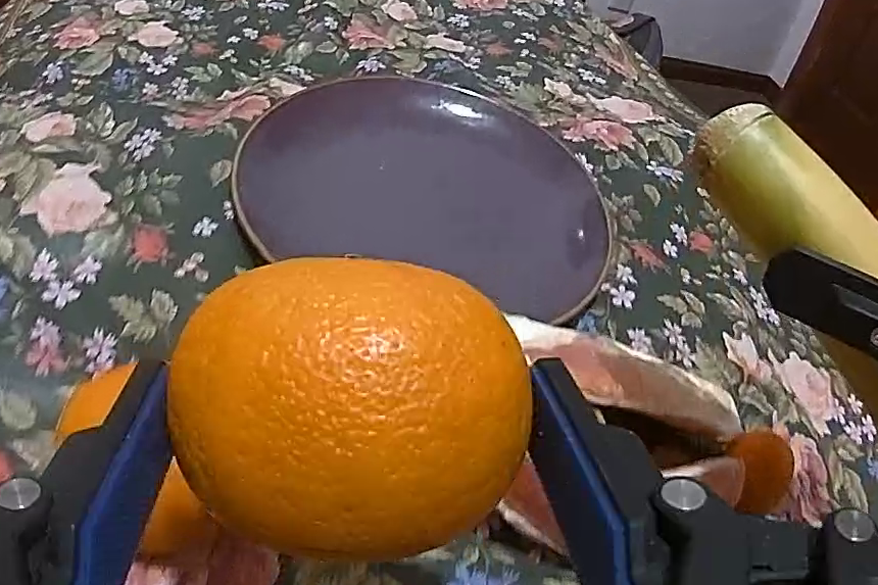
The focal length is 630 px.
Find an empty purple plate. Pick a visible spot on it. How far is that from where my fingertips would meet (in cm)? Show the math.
Where the fingertips would meet: at (352, 371), depth ≈ 13.1 cm
Empty purple plate: at (423, 184), depth ≈ 33.5 cm
Forward = object depth − fingertip depth = 33.5 − 13.1 = 20.4 cm
Right of the fingertips ≈ 3.7 cm
Down from the fingertips ≈ -4.7 cm
Distance = √(forward² + right² + down²) = √(20.4² + 3.7² + (-4.7)²) = 21.3 cm
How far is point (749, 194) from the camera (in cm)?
14.4
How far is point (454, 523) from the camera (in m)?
0.092
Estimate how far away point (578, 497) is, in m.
0.082
